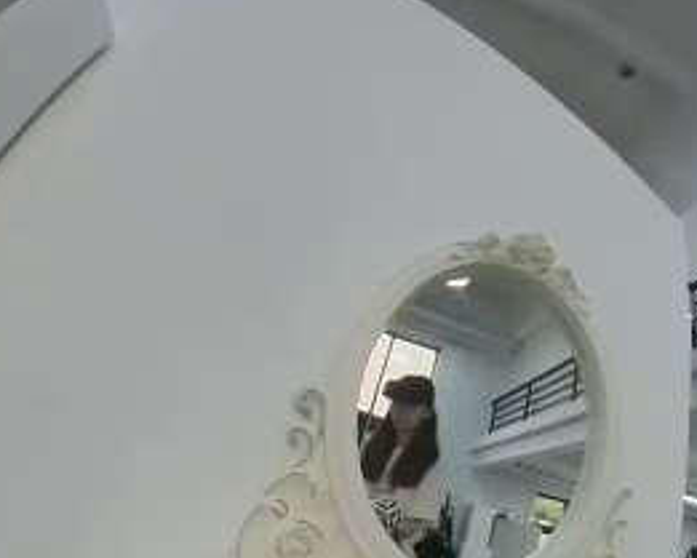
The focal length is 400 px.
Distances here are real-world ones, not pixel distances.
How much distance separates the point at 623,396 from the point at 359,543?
593 mm

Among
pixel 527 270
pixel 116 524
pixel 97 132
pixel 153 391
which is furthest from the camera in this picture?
pixel 97 132

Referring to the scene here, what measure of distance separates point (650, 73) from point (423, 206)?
14.841ft

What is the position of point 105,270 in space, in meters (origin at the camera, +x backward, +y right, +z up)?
(-0.728, -0.442, 0.034)

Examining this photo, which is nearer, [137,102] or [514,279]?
[514,279]

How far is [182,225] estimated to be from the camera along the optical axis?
78.8 centimetres

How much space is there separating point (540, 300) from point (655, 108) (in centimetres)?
452.7

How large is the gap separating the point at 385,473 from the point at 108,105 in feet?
3.388

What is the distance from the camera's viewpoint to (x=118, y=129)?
90.9cm

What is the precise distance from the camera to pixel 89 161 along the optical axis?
85.6 cm

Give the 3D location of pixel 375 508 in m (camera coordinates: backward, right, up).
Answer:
(-0.543, 0.031, -0.345)

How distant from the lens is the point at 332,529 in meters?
0.506

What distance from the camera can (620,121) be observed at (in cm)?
397.7

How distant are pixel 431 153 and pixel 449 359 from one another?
0.497 metres

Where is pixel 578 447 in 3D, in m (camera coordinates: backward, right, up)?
(-0.652, 0.448, -0.312)

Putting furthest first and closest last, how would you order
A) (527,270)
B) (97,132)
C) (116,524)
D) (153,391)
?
(97,132)
(527,270)
(153,391)
(116,524)

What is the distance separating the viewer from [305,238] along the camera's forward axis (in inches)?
31.26

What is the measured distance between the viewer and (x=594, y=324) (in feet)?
2.382

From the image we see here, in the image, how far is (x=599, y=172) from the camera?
1067 mm

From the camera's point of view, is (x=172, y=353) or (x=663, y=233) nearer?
(x=172, y=353)

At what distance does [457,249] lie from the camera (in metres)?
0.770

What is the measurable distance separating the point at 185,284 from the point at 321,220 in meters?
0.278

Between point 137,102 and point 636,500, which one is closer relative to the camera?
point 636,500
